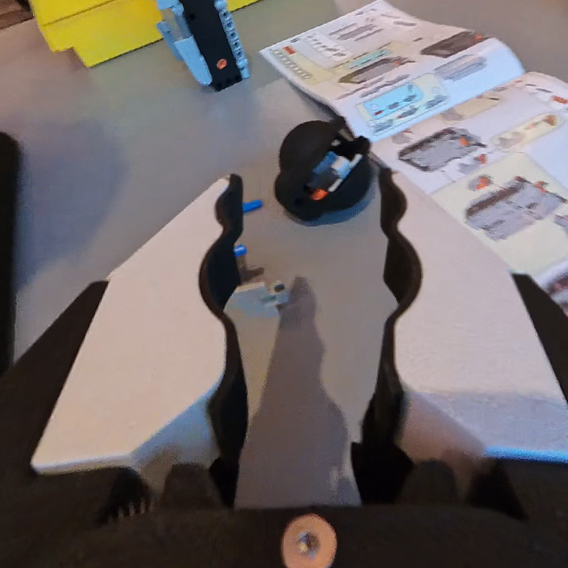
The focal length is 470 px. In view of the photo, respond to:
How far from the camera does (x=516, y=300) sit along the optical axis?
86 mm

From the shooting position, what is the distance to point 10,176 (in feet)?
1.13

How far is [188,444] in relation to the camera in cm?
7.3

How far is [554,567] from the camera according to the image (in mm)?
51

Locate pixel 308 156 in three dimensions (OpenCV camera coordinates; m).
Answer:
(0.013, -0.065, 0.226)

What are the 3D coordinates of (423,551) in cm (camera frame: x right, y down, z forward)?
(1.5, 2.7, 5.4)

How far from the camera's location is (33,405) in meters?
0.07

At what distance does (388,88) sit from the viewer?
0.939ft

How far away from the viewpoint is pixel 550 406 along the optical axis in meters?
0.07

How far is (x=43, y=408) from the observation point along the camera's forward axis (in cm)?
7.5

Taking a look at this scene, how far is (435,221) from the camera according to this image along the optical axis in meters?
0.11

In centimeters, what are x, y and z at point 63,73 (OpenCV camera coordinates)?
(-21.8, -21.4, 46.0)
